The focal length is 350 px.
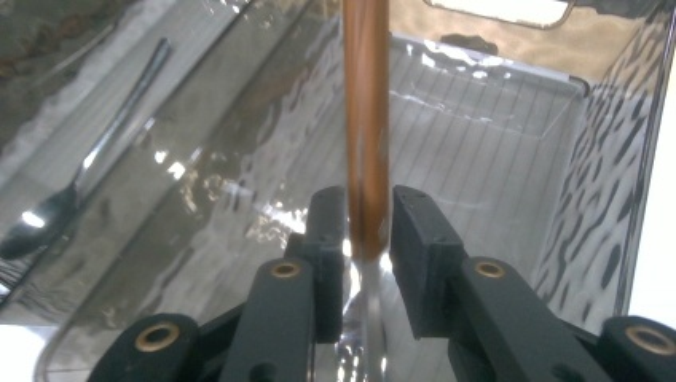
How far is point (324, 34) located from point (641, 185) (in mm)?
160

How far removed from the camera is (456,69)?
23.6 centimetres

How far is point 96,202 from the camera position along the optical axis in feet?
0.45

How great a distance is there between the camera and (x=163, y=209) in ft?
0.43

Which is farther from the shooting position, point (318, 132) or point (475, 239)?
point (318, 132)

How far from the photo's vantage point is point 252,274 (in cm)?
18.9

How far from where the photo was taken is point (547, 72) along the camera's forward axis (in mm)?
224

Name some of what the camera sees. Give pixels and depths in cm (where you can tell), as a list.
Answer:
- spoon (58, 207): 21.0 cm
- brown-handled utensil (365, 120)

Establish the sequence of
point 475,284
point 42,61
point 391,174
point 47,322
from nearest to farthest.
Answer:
1. point 475,284
2. point 47,322
3. point 391,174
4. point 42,61

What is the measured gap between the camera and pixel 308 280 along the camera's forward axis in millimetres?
65

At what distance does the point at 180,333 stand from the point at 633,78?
200mm

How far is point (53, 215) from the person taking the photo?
0.678 ft

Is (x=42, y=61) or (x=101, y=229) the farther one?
(x=42, y=61)

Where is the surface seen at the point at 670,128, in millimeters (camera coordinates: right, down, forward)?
(114, -22, 117)

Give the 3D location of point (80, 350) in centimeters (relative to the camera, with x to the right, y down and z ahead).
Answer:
(-8.7, 5.4, 11.6)

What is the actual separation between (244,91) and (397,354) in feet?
0.46

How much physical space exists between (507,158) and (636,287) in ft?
0.40

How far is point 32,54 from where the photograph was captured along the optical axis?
23.1cm
